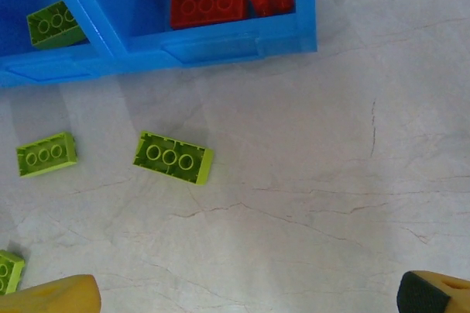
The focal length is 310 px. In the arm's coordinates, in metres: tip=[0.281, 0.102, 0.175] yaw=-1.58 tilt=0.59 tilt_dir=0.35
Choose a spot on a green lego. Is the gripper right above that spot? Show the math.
Green lego: at (186, 162)
Where the gripper would land: (293, 234)
Gap right in the picture ≈ -0.089 m
Gap up in the picture ≈ 0.061 m
Picture right, in the arm's axes = (cos(yaw), sin(yaw)) = (cos(-1.58), sin(-1.58)) = (-0.009, -1.000)
Picture up, in the arm's axes = (-sin(yaw), cos(yaw)) = (1.000, -0.009)
Move = gap right × picture right + gap up × picture up = -0.089 × (-0.009, -1.000) + 0.061 × (1.000, -0.009) = (0.062, 0.088) m
Goal = tip + move = (0.281, 0.102) + (0.062, 0.088) = (0.343, 0.190) m
Length of the move = √(0.062² + 0.088²) = 0.108 m
Lined up (within 0.02 m)? 0.108 ≥ 0.02, so no
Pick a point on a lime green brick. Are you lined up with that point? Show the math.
Lime green brick: at (54, 29)
Where the gripper would land: (293, 234)
Gap right in the picture ≈ -0.227 m
Gap up in the picture ≈ 0.198 m
Picture right, in the arm's axes = (cos(yaw), sin(yaw)) = (cos(-1.58), sin(-1.58)) = (-0.009, -1.000)
Picture up, in the arm's axes = (-sin(yaw), cos(yaw)) = (1.000, -0.009)
Move = gap right × picture right + gap up × picture up = -0.227 × (-0.009, -1.000) + 0.198 × (1.000, -0.009) = (0.200, 0.225) m
Goal = tip + move = (0.281, 0.102) + (0.200, 0.225) = (0.481, 0.327) m
Length of the move = √(0.200² + 0.225²) = 0.301 m
Lined up (within 0.02 m)? 0.301 ≥ 0.02, so no
